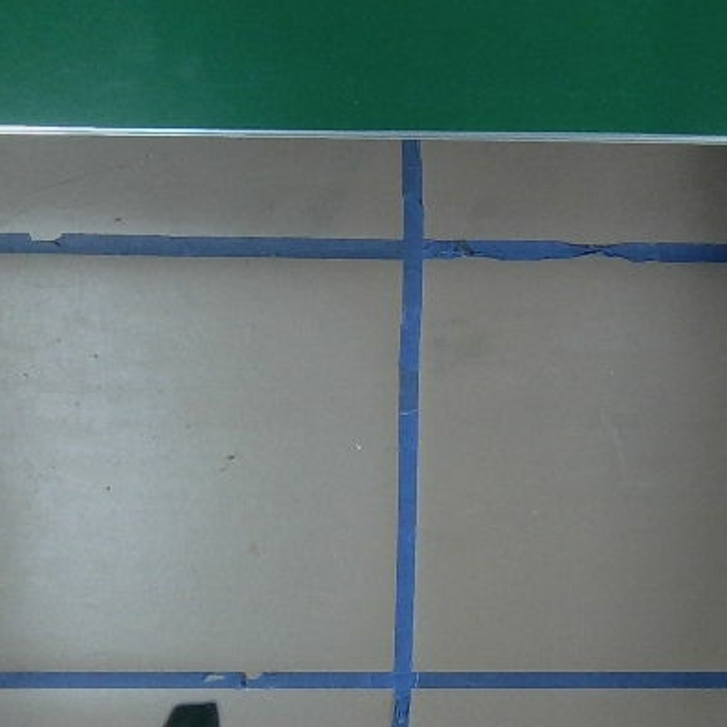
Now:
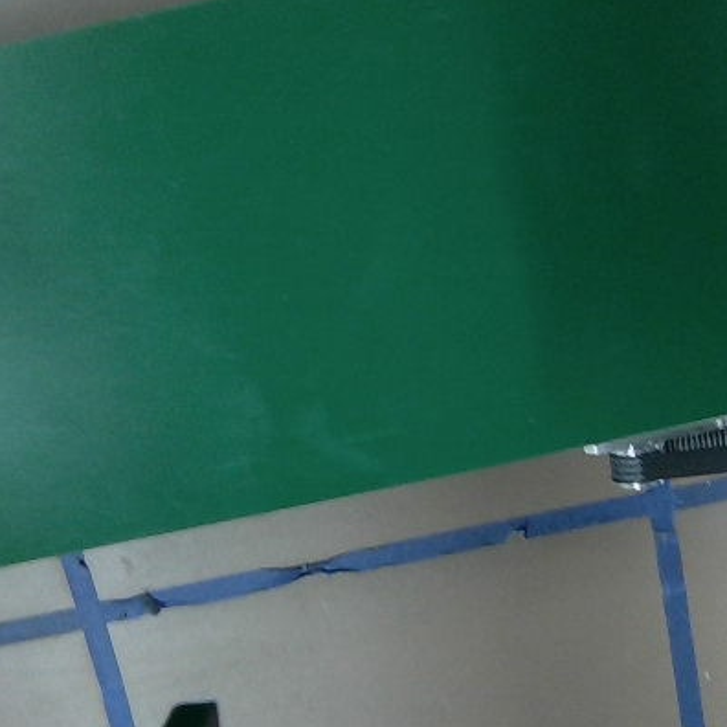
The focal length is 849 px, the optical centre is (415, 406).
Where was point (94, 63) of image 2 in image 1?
out of view
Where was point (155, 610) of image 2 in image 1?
[465, 256]
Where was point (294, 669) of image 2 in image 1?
[559, 331]
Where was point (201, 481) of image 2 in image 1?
[616, 100]
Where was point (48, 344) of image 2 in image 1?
out of view
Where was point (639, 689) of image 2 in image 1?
out of view
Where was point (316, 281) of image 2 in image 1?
out of view
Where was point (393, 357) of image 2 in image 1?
out of view
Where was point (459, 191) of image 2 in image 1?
out of view
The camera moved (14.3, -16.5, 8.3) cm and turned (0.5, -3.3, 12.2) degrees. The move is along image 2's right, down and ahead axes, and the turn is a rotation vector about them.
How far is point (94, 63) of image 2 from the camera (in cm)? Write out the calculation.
Match in image 1: out of view, so can't triangulate
Depth by eye ≈ 24.3 cm
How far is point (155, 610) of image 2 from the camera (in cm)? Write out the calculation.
Match in image 1: (465, 256)
Lens distortion: small
Corrected for the turn = (465, 256) rotated by (-0.5, 3.3, -12.2) degrees = (482, 251)
Parallax in y = 251 - 610 = -359 px
Pixels from centre = 251 - 406 = -155 px
Depth = (focal length × move down - pixels from centre × move ahead) / parallax = (849 × (-16.5) - (-155) × 8.3) / (-359) = (-14008.5 - (-1286.5)) / (-359) = -12722 / (-359) = 35.4 cm
